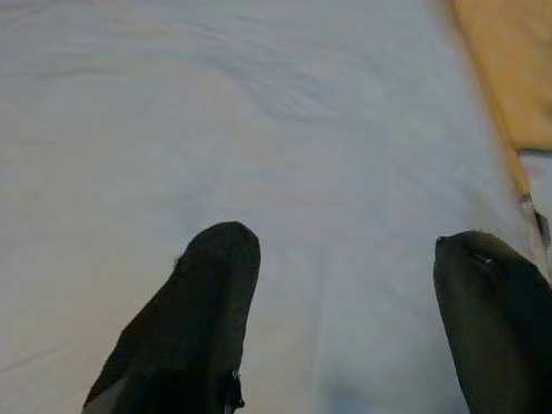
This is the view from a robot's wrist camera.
### The spot at x=175, y=97 — depth?
A) 19.7 centimetres B) 38.7 centimetres
B)

### At what distance from the camera does the spot at x=184, y=356 appear?
A) 3.4 centimetres B) 6.2 centimetres
B)

### Which has the larger depth value, the spot at x=451, y=118 or the spot at x=232, y=49?
A) the spot at x=451, y=118 B) the spot at x=232, y=49
B)

### Between the spot at x=262, y=134 and the spot at x=147, y=264, which is nearer the lens?
A) the spot at x=262, y=134 B) the spot at x=147, y=264
B)

### Say the depth of the spot at x=254, y=91.
A) 7.8 centimetres B) 81.9 centimetres C) 37.4 centimetres D) 17.1 centimetres
C)

